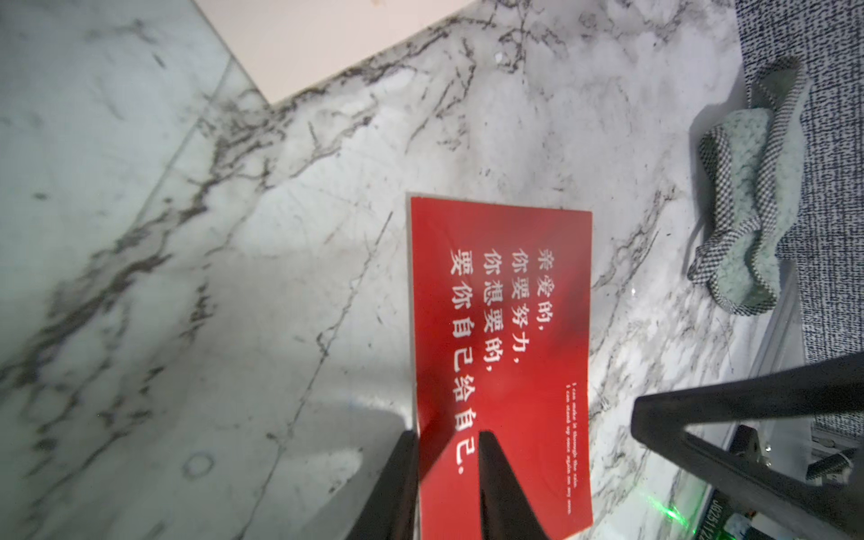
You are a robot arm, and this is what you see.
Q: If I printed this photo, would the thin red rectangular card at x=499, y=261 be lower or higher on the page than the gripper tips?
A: higher
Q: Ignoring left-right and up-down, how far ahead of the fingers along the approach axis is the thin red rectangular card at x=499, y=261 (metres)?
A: 0.03
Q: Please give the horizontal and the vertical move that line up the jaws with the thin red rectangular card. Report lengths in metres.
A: 0.02 right, 0.05 up
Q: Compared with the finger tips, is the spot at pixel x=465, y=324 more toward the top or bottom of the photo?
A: top
